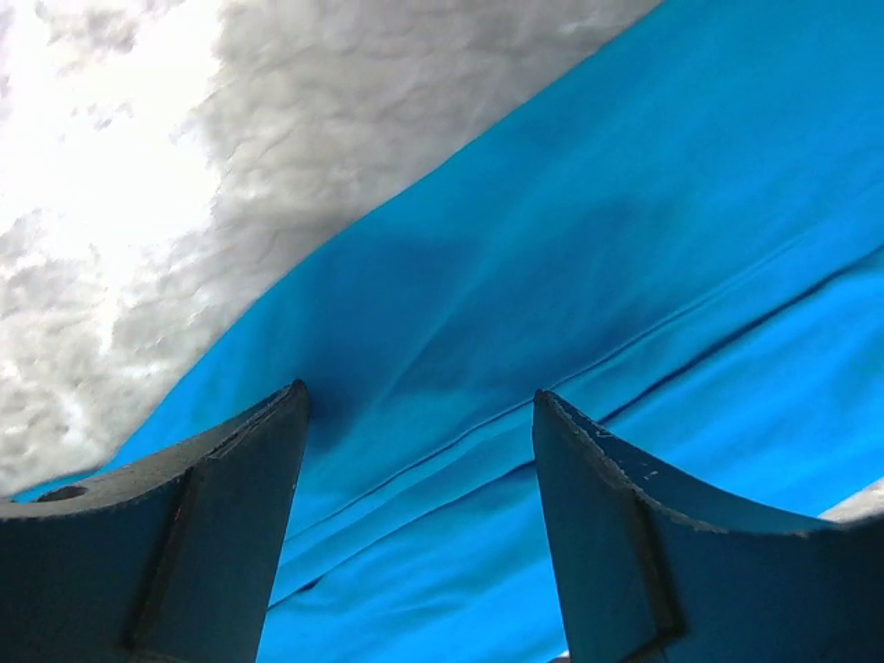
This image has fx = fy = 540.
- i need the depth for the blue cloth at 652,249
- 15.1 centimetres
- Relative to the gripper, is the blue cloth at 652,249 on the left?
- no
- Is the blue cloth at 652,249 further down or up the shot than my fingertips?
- up
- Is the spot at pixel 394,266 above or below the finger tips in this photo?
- above
